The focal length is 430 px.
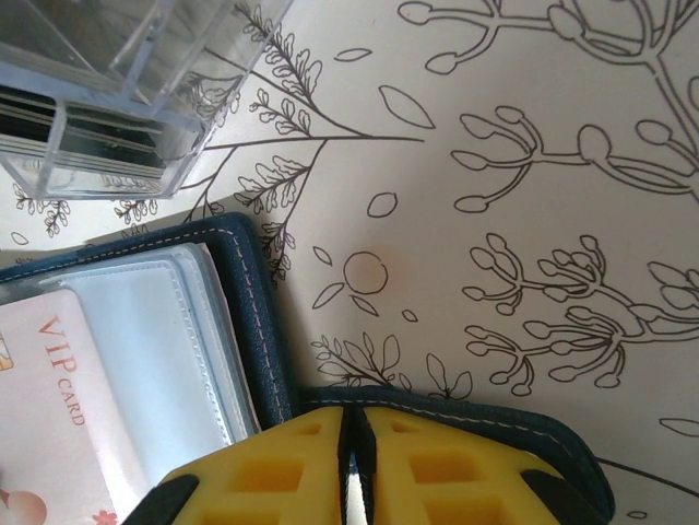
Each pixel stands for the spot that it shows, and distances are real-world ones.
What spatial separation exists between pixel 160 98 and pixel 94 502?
0.377 ft

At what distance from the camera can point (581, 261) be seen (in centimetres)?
6.8

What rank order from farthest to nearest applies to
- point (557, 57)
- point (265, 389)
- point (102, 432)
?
point (102, 432), point (265, 389), point (557, 57)

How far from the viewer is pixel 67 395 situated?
11.5 cm

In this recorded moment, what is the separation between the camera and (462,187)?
7.2cm

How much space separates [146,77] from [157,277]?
0.042 m

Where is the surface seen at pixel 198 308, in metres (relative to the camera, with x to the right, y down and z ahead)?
(-0.033, 0.010, 0.090)

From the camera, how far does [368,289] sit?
8.4cm

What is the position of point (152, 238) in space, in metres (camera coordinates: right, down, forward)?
(-0.046, -0.005, 0.097)

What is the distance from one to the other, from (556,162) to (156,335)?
0.088m

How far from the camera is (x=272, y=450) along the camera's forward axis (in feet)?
0.232

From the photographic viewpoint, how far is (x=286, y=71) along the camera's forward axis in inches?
3.09

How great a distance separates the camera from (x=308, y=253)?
0.285 ft

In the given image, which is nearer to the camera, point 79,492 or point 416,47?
point 416,47

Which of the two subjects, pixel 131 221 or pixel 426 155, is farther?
pixel 131 221

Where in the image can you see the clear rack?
(110, 89)

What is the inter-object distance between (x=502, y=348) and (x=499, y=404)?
0.038 feet

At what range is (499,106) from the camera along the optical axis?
67 mm
